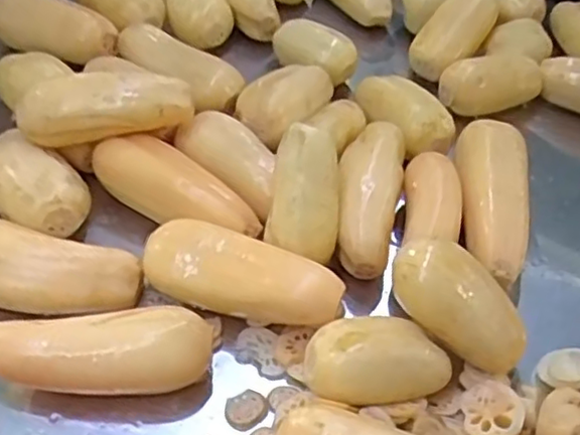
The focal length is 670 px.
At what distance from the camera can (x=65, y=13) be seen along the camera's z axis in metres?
0.865

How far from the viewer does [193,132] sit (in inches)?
29.16

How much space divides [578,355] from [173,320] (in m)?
0.375

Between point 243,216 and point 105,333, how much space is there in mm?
191

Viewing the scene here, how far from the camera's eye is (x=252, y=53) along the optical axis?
0.971 m

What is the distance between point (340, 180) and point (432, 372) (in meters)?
0.203

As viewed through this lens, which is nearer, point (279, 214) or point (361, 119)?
point (279, 214)

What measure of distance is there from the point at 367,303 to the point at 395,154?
163 mm

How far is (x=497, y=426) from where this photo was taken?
0.531 meters

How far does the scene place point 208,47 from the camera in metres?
0.954

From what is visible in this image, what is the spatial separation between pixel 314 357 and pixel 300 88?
0.362 metres

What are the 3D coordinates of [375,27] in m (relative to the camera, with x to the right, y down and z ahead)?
(0.123, -0.271, 0.980)

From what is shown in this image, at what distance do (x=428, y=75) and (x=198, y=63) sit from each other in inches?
12.19

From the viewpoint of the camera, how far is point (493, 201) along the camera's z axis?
69.3cm

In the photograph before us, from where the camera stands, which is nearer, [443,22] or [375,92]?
[375,92]

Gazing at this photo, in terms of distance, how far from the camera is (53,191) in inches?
26.69

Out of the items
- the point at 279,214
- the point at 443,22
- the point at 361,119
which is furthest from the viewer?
the point at 443,22

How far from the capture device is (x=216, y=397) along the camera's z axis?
64.8 centimetres

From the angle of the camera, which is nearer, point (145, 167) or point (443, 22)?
point (145, 167)

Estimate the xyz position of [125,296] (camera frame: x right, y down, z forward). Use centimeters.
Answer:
(-15.4, 7.5, 64.1)

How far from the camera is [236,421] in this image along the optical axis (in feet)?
1.923

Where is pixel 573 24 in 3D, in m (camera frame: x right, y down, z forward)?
(0.386, -0.262, 0.906)

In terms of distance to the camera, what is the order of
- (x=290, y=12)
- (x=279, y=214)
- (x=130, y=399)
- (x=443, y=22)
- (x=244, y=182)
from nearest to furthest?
(x=130, y=399) → (x=279, y=214) → (x=244, y=182) → (x=443, y=22) → (x=290, y=12)
